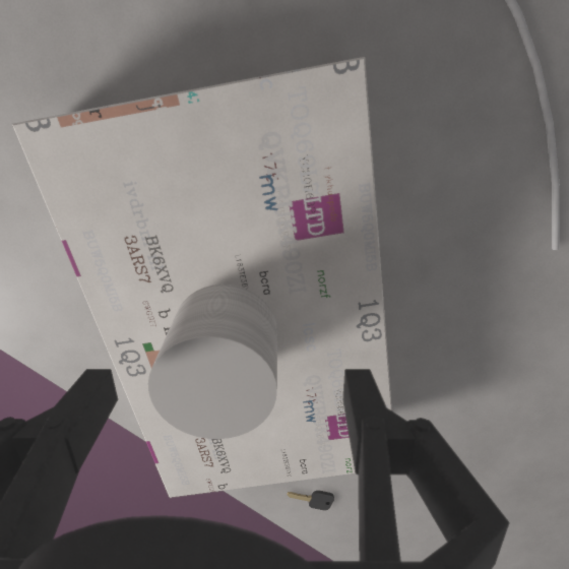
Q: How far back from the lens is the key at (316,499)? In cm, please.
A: 35.2 cm
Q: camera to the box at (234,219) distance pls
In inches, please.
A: 7.8 in
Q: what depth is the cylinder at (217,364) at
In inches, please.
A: 6.9 in
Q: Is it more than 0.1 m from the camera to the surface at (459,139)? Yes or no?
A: yes
